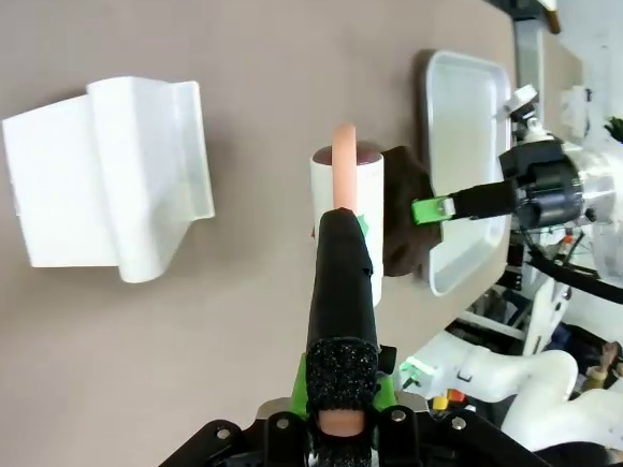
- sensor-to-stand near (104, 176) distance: 18.0 cm
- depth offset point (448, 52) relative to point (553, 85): -106.3 cm
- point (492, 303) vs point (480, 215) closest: Point (480, 215)
